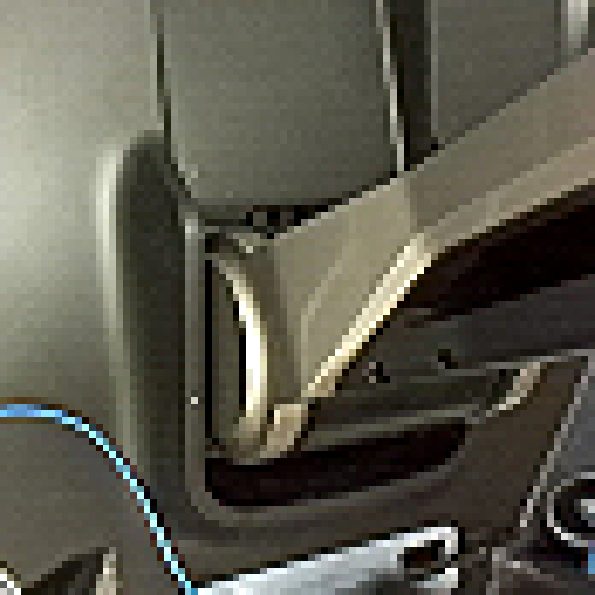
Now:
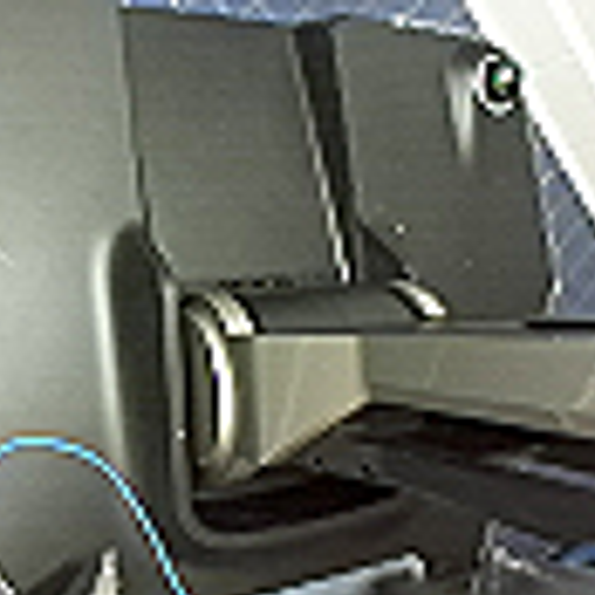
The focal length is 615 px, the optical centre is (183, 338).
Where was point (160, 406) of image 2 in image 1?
[174, 367]
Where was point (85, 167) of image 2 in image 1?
[90, 56]
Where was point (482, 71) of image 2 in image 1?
out of view
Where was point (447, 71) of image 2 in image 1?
out of view
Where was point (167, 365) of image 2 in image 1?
[184, 323]
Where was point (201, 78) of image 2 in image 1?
out of view
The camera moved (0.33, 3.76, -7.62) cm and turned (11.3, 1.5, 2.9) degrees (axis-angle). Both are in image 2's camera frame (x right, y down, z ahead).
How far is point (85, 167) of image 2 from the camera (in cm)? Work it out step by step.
Match in image 1: (90, 56)
Lens distortion: small
With the camera's turn undone = (90, 56) rotated by (-11.3, -1.5, -2.9) degrees = (70, 196)
Disparity in y = 196 - 167 = 29 px
Pixels from centre = 196 - 338 = -142 px
Depth = (focal length * move down - pixels from centre * move ahead) / disparity = (615 * 3.76 - (-142) * (-7.62)) / 29 = (2312.4 - 1082.04) / 29 = 1230.36 / 29 = 42.4 cm
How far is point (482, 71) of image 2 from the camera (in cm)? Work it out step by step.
Match in image 1: out of view, so can't triangulate
Estimated depth ~ 57.4 cm
